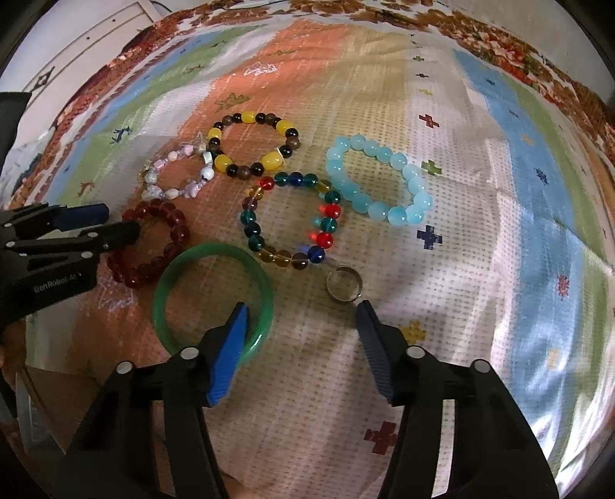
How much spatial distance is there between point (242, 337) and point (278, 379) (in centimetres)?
2.9

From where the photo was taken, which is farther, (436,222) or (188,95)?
(188,95)

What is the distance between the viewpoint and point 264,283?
0.399 feet

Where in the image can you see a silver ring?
(343, 286)

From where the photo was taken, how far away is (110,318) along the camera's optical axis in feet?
0.389

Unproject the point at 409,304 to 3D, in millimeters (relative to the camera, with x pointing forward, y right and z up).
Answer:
(114, 54, -28)

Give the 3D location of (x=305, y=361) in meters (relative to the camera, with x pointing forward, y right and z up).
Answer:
(0.108, -0.001, -0.054)

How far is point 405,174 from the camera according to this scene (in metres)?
0.142

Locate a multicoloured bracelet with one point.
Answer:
[333, 210]

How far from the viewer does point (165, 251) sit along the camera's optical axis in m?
0.132

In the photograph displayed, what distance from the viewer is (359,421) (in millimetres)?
93

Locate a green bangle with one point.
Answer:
[215,250]

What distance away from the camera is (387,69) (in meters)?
0.209

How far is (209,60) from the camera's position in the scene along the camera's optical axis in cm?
25.8

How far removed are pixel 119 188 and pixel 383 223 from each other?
0.735 ft

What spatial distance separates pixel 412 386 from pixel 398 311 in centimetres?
5.6

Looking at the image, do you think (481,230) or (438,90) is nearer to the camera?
(481,230)

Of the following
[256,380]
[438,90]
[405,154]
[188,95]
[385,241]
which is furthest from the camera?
[188,95]

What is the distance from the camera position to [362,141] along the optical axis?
155 millimetres

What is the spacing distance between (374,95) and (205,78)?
0.213 m
